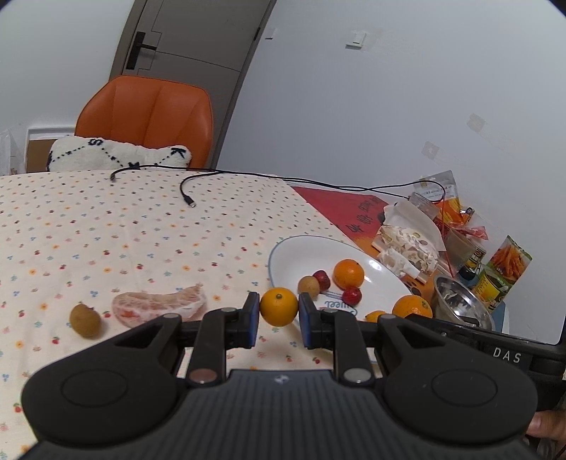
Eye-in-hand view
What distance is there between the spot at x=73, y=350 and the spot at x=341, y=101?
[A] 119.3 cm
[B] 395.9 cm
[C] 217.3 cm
A
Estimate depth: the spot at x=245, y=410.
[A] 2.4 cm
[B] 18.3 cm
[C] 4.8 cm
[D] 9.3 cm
C
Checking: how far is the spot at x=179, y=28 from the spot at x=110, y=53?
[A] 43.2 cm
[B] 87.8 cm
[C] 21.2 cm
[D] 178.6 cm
A
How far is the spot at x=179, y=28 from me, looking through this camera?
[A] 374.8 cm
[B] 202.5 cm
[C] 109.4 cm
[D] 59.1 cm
C
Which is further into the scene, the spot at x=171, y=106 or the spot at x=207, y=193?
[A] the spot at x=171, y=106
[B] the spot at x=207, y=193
A
